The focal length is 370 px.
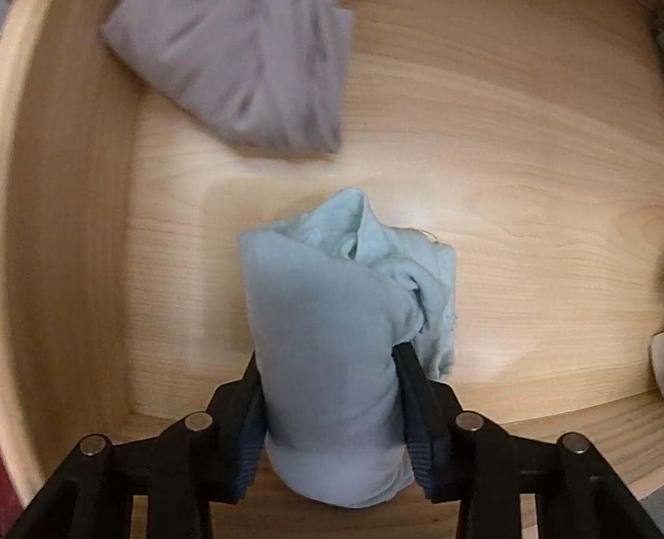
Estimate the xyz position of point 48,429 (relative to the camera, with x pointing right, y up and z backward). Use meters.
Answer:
(-0.090, -0.053, -0.082)

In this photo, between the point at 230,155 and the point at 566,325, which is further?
the point at 566,325

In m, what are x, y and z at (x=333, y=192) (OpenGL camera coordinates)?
(0.000, 0.027, -0.124)

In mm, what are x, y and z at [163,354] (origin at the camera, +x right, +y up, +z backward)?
(-63, -32, -124)

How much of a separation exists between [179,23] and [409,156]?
0.089 m

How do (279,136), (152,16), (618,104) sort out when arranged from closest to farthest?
1. (152,16)
2. (279,136)
3. (618,104)

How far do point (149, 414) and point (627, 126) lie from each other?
0.264m

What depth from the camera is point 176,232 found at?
0.120 m

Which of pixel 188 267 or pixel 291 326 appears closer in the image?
pixel 291 326

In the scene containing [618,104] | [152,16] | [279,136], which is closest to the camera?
[152,16]

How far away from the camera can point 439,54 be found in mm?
121

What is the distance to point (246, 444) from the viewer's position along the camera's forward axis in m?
0.074

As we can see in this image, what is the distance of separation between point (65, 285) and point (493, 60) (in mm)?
184

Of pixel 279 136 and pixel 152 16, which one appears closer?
pixel 152 16

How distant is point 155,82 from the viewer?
0.089 metres

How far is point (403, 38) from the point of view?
11.9 cm

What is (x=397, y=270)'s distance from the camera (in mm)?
101

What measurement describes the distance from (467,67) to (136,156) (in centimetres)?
13.3

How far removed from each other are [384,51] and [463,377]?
0.433ft

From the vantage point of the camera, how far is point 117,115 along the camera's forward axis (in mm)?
111

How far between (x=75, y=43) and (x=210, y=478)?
0.127 meters

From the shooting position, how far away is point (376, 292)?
0.311 feet

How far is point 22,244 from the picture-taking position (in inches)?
2.90
